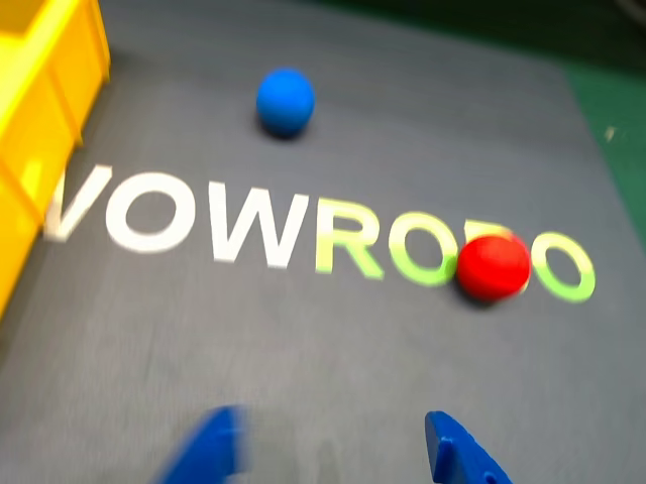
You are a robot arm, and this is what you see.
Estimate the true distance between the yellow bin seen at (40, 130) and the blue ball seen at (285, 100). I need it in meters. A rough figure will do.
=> approx. 0.11 meters
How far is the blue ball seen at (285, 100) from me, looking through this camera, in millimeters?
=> approx. 183 millimeters
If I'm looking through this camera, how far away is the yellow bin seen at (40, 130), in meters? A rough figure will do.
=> approx. 0.14 meters
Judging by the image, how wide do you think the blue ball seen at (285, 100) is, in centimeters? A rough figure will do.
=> approx. 3 centimeters
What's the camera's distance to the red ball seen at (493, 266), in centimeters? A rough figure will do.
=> approx. 17 centimeters
